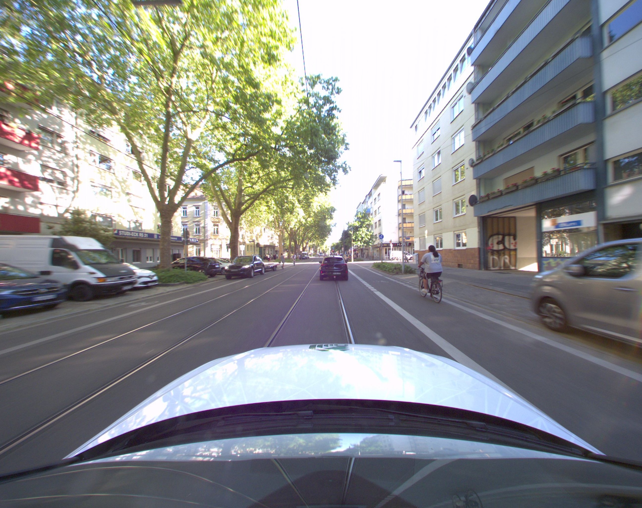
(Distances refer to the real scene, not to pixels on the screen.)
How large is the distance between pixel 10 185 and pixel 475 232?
102ft

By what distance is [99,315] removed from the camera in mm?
6842

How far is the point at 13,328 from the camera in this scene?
5947mm

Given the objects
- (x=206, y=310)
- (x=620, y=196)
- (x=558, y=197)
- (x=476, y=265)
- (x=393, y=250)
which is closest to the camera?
(x=206, y=310)

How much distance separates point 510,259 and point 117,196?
3519cm

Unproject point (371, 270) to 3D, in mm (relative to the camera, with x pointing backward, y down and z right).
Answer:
(-22793, 1718, 4407)

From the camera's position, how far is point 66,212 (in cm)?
1946

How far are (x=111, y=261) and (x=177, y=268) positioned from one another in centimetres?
528

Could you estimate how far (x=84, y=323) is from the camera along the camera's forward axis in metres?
6.12

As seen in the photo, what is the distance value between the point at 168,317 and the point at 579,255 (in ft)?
29.8

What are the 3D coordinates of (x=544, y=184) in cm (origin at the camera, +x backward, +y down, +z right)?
(-1158, -324, 1056)

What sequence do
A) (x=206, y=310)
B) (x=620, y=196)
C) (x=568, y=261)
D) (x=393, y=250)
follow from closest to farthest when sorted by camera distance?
(x=568, y=261) → (x=206, y=310) → (x=620, y=196) → (x=393, y=250)

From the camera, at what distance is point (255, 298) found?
29.2ft

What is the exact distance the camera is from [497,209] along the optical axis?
48.9ft

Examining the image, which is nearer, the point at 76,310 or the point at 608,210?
the point at 76,310

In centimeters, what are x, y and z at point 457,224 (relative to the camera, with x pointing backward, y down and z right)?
(-2042, -238, 1123)

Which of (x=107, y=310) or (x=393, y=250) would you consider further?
(x=393, y=250)

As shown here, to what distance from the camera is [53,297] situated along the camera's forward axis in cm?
748

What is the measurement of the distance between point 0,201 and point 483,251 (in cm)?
3253

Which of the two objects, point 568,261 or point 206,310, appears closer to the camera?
point 568,261

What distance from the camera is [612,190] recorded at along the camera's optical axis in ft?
30.5

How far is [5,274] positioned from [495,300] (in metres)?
16.5

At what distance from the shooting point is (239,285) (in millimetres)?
12799
